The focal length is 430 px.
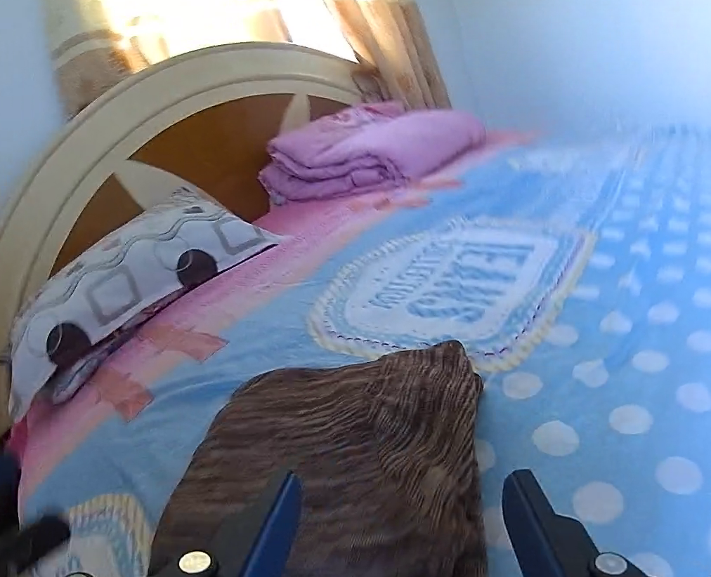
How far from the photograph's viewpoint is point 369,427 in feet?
0.828

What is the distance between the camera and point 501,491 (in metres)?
0.217

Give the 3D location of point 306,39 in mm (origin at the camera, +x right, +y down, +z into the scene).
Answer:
(-182, -855, 1289)

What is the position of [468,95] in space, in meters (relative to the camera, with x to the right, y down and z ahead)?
(0.570, -1.062, 2.112)

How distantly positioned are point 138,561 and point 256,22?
1.448 metres

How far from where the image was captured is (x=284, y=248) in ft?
2.538

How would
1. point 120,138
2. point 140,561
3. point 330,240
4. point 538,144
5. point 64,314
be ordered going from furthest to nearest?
1. point 538,144
2. point 120,138
3. point 330,240
4. point 64,314
5. point 140,561

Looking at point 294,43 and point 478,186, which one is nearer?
point 478,186

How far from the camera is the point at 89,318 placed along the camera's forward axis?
60.2 cm

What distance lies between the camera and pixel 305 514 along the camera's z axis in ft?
0.709

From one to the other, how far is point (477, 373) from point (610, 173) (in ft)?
1.934

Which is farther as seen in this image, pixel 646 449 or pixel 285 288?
pixel 285 288

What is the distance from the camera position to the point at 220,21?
112.8 cm

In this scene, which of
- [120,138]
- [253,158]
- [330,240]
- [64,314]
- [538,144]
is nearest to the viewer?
[64,314]

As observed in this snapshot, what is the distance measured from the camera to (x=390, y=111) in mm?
1360

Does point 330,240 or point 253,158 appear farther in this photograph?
point 253,158

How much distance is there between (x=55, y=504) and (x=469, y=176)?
902 millimetres

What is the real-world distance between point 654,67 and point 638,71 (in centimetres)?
8.3

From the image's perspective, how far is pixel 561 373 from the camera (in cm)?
28.7

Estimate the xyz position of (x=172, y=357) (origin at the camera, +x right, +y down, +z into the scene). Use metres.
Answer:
(-0.242, 0.082, 0.528)

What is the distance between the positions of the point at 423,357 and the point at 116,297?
566 mm

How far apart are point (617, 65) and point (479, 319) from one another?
1.984 metres

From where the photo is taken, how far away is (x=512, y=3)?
5.797 feet
